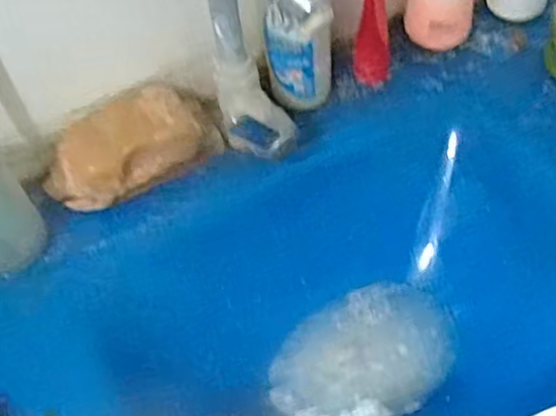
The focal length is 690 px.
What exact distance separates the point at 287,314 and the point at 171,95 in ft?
0.78

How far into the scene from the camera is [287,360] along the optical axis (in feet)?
2.19

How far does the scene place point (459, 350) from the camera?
65.7cm

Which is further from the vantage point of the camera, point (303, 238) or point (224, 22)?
point (303, 238)

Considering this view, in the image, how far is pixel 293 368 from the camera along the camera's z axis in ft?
2.18

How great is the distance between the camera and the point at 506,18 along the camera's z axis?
2.387ft

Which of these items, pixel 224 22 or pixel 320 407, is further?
pixel 320 407

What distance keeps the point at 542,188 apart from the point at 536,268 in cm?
7.7

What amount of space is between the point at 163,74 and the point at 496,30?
349 millimetres

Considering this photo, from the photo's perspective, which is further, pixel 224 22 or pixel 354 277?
pixel 354 277

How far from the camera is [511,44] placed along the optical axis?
716 mm

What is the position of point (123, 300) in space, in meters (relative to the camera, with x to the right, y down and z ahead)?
(-0.135, 0.082, 0.623)

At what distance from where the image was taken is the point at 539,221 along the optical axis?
0.65 meters

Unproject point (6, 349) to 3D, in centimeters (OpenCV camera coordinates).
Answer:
(-22.5, 11.9, 59.7)

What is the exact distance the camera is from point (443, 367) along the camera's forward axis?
657 mm

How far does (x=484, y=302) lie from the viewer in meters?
0.66

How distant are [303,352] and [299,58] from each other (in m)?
0.28

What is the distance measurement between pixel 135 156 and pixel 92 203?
0.201 feet

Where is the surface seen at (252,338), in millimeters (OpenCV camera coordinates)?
(-24, 127, 669)

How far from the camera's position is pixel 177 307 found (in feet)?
2.13

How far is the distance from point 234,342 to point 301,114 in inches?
9.28
